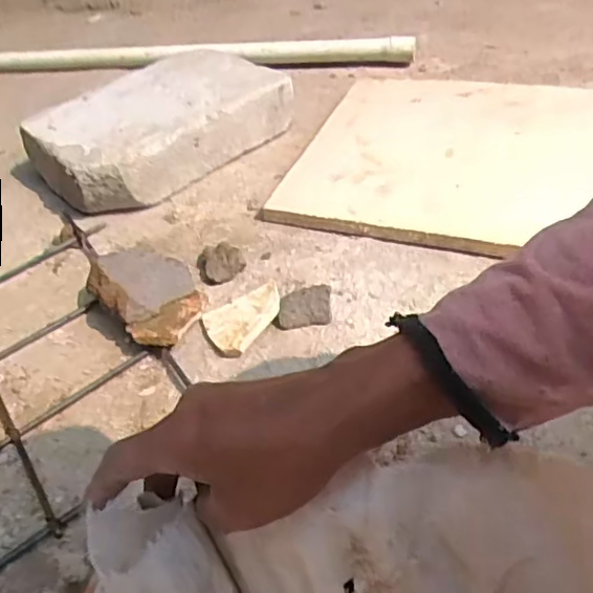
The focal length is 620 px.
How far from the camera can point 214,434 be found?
28.4 cm

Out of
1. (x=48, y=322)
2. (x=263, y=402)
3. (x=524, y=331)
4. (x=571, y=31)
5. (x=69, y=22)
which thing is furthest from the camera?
(x=69, y=22)

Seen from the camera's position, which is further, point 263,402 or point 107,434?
point 107,434

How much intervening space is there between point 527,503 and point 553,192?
489 mm

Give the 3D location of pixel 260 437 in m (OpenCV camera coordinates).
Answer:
(-0.016, 0.063, 0.278)

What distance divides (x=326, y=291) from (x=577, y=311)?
0.331 metres

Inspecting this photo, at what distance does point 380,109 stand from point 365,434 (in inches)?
25.48

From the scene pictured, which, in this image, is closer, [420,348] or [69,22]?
[420,348]

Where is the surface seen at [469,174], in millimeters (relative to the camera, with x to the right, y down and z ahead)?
(198, -140, 712)

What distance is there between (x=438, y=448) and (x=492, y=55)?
35.11 inches

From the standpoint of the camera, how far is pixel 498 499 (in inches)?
11.62

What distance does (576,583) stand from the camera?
296mm

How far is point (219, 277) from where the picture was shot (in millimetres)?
638

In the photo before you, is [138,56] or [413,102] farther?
[138,56]

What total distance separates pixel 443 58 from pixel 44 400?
31.57 inches

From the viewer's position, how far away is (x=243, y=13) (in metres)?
1.254

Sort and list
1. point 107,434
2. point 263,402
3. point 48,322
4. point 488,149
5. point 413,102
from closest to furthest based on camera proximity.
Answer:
point 263,402, point 107,434, point 48,322, point 488,149, point 413,102

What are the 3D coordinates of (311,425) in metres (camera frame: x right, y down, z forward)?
(0.007, 0.057, 0.275)

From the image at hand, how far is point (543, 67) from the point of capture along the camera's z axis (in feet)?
3.157

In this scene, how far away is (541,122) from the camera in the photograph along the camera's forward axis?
759mm

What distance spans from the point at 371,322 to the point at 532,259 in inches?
12.29

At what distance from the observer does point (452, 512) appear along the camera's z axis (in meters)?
0.300

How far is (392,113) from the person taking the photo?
0.822 m
